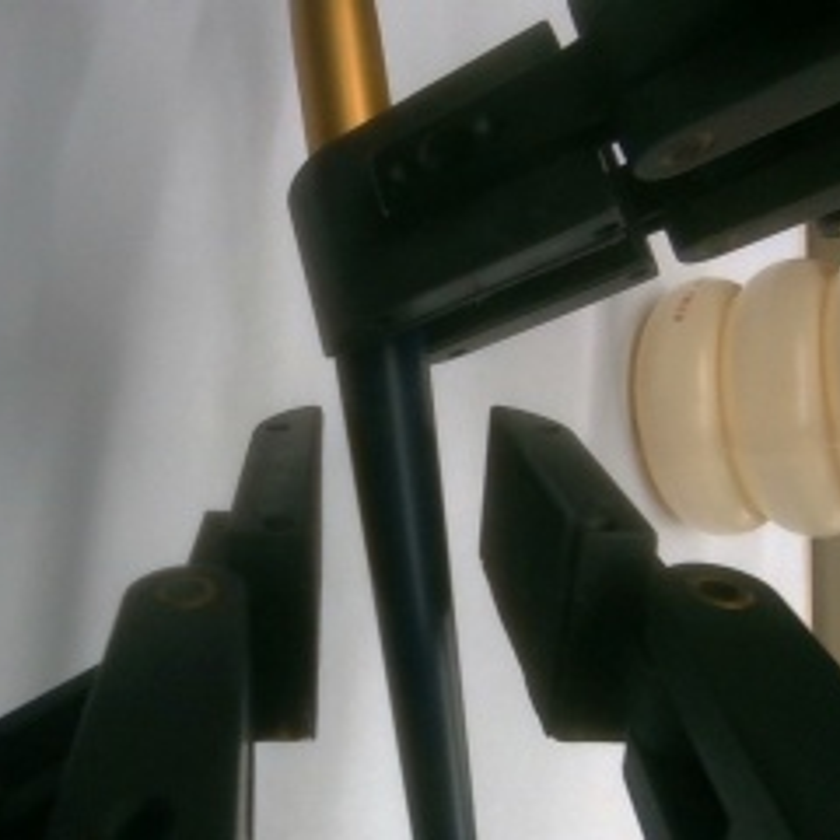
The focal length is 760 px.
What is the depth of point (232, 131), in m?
0.162
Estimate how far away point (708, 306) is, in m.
0.268
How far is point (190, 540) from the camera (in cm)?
15.0
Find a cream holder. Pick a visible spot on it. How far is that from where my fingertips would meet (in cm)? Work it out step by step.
Where the fingertips would meet: pixel (394, 479), depth ≈ 11.2 cm
Cream holder: pixel (813, 425), depth ≈ 24.0 cm
Ahead = object depth - fingertip depth = 24.0 - 11.2 = 12.8 cm
Right of the fingertips ≈ 14.4 cm
Down from the fingertips ≈ -0.8 cm
Total distance = sqrt(ahead^2 + right^2 + down^2) = sqrt(12.8^2 + 14.4^2 + (-0.8)^2) = 19.3 cm
